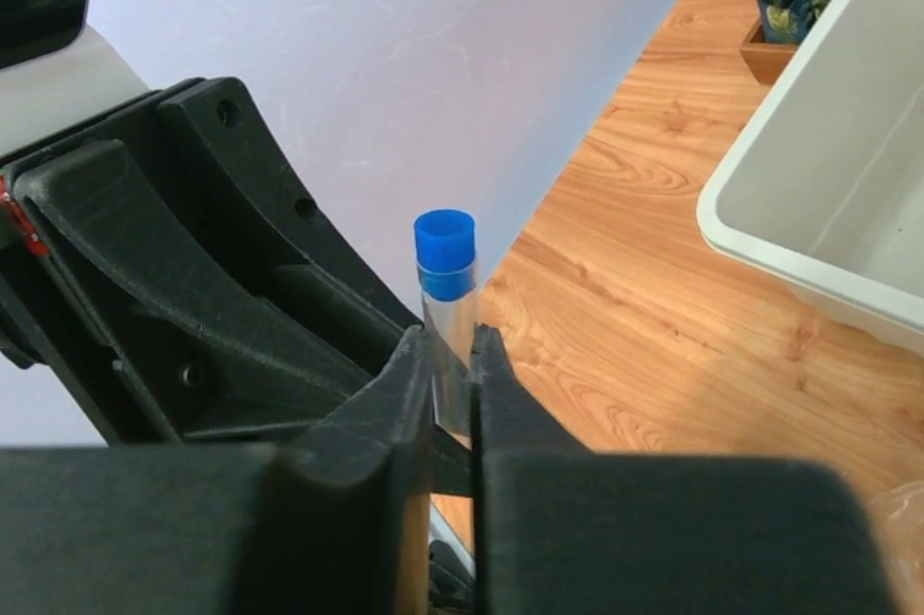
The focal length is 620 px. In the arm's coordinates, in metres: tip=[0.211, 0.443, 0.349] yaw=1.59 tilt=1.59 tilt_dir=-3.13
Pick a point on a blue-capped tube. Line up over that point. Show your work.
Blue-capped tube: at (443, 225)
Where the gripper would land: (860, 604)
Offset right in the picture ≈ 0.017 m (measured in the arm's xy plane; from this camera angle, the point appears left of the landing spot)
Offset up in the picture ≈ 0.012 m
Picture right, in the arm's axes = (cos(yaw), sin(yaw)) = (cos(1.59), sin(1.59)) = (-0.019, 1.000)
Picture up, in the arm's axes = (-sin(yaw), cos(yaw)) = (-1.000, -0.019)
Move = offset right × picture right + offset up × picture up = 0.017 × (-0.019, 1.000) + 0.012 × (-1.000, -0.019) = (-0.012, 0.017) m
New position = tip + move = (0.211, 0.443) + (-0.012, 0.017) = (0.199, 0.460) m
Distance to move = √((-0.012)² + 0.017²) = 0.021 m
Lined up to begin with (within 0.02 m)? 0.021 ≥ 0.02, so no
